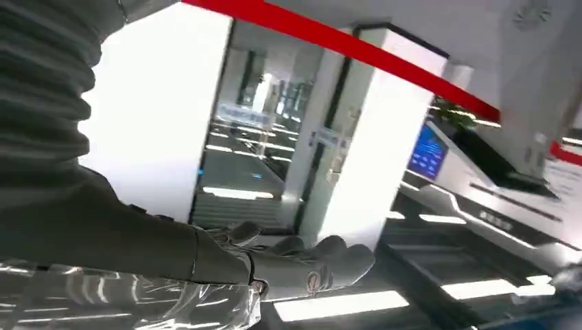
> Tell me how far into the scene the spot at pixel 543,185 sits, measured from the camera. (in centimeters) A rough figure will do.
The depth is 98 cm.
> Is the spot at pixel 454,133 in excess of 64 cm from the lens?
Yep.
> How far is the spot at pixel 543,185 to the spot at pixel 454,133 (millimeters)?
Looks like 344 mm.
